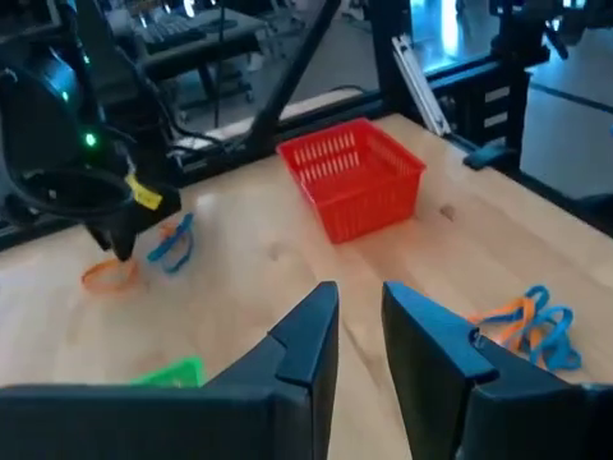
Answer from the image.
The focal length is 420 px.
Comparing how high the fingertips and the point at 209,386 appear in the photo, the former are higher.
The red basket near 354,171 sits 40.2 cm from the gripper's fingertips.
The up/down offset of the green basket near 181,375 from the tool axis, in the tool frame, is 11.1 cm down.
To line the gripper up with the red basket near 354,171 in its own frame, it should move 2.4 cm to the right and 4.5 cm down.
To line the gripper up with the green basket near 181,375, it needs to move 9.7 cm to the left.
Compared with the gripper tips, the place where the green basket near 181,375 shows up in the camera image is lower.
